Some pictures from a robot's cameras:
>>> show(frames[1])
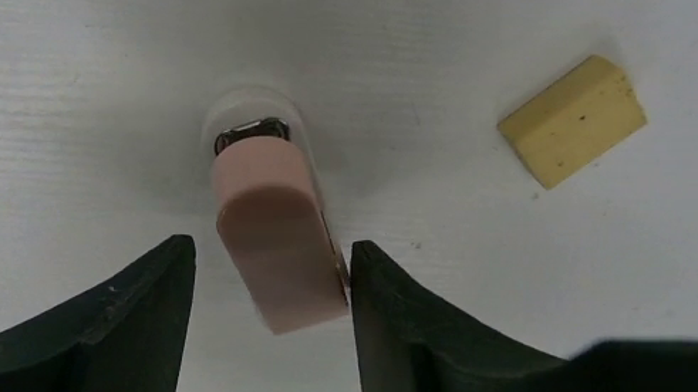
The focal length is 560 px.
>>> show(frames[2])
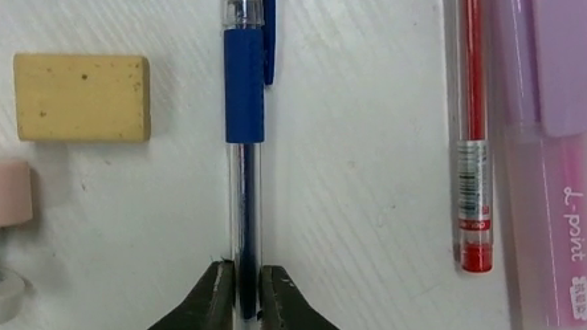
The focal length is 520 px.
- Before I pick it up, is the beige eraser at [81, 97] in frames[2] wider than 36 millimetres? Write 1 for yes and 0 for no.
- 0
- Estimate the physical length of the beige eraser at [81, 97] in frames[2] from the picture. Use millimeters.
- Roughly 33 millimetres.
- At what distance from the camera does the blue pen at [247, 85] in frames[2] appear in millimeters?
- I'd estimate 133 millimetres.
